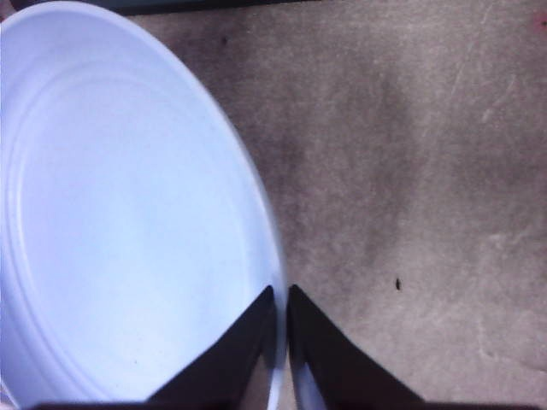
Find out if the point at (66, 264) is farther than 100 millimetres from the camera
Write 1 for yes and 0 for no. 1
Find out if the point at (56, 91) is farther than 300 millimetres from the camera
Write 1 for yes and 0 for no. 0
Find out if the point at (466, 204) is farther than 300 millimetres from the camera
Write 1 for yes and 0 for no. 0
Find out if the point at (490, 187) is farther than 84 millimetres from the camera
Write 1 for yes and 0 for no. 1
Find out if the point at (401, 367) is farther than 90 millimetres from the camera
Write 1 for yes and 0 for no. 1
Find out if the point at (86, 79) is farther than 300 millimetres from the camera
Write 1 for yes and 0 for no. 0
